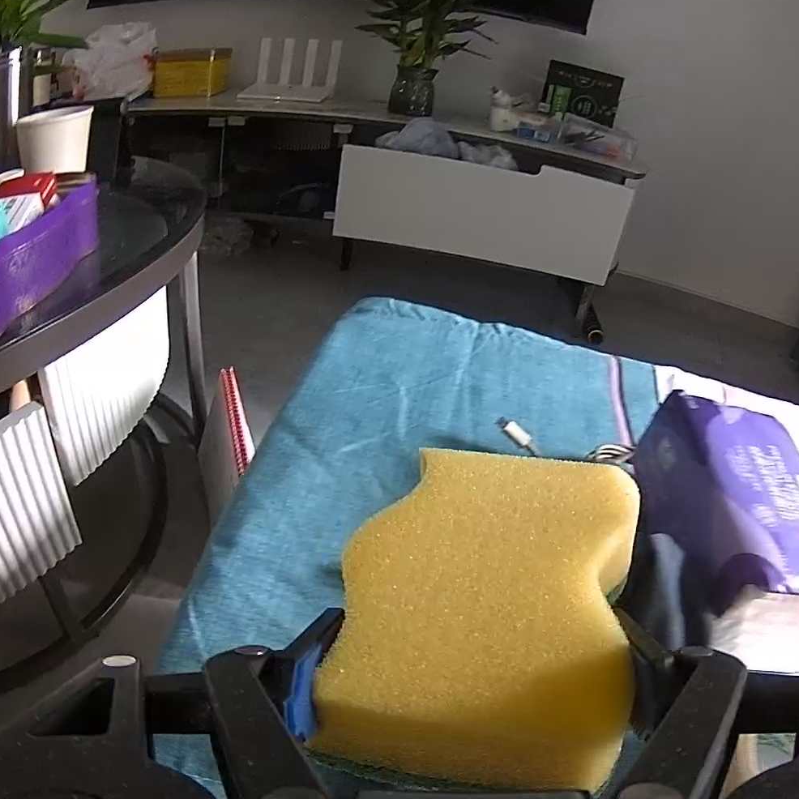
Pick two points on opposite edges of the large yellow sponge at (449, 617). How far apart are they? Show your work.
True size ≈ 6.0 cm
Edge pixels: (345, 610), (625, 631)
Size in pixels = √((625 - 345)² + (631 - 610)²) = 281 px
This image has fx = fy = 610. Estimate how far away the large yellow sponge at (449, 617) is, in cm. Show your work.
Depth = focal length × true size / size in pixels = 610 × 6.0 / 281 = 13.0 cm
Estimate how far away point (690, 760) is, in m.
0.067
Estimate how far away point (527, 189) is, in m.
1.107
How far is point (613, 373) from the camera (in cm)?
50.6
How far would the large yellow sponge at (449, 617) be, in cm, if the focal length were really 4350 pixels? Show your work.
Depth = focal length × true size / size in pixels = 4350 × 6.0 / 281 = 92.9 cm
